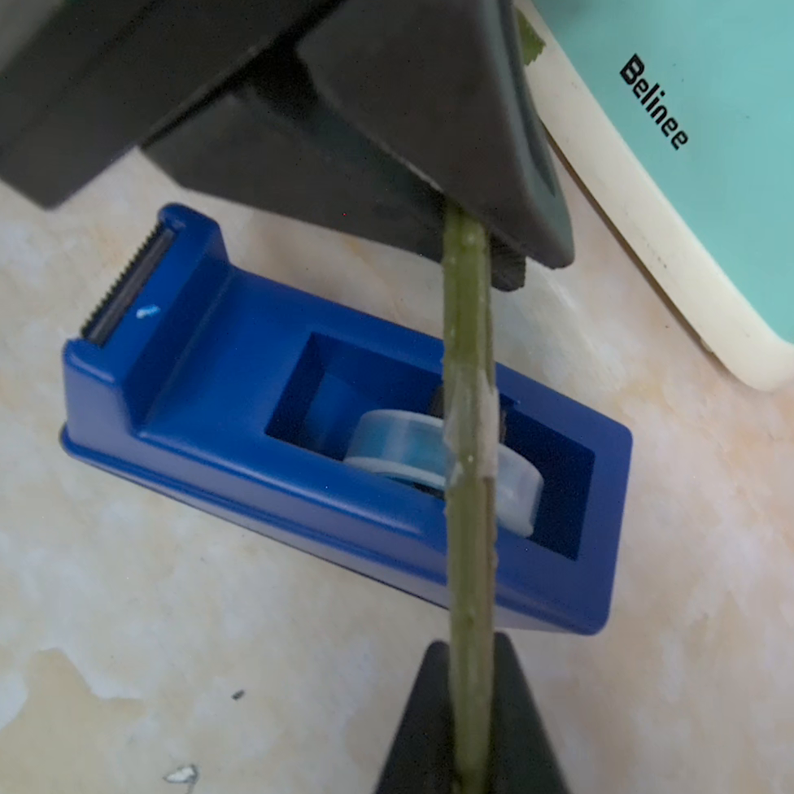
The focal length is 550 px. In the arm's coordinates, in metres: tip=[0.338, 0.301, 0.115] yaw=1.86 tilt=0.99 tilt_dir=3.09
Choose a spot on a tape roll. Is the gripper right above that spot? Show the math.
Tape roll: pixel (399, 449)
Spot straight below the gripper: (330, 652)
Gap right in the image ≈ -0.006 m, ignoring height (the point only appears right of the landing spot because of the viewpoint)
Gap up in the image ≈ 0.044 m
Image right, in the arm's axes = (cos(yaw), sin(yaw)) = (cos(1.86), sin(1.86)) = (-0.285, 0.958)
Image up, in the arm's axes = (-sin(yaw), cos(yaw)) = (-0.958, -0.285)
Move = gap right × image right + gap up × image up = -0.006 × (-0.285, 0.958) + 0.044 × (-0.958, -0.285) = (-0.040, -0.018) m
Target = tip + move = (0.338, 0.301) + (-0.040, -0.018) = (0.298, 0.283) m
Length of the move = √((-0.040)² + (-0.018)²) = 0.044 m
Lined up (within 0.02 m)? 0.044 ≥ 0.02, so no
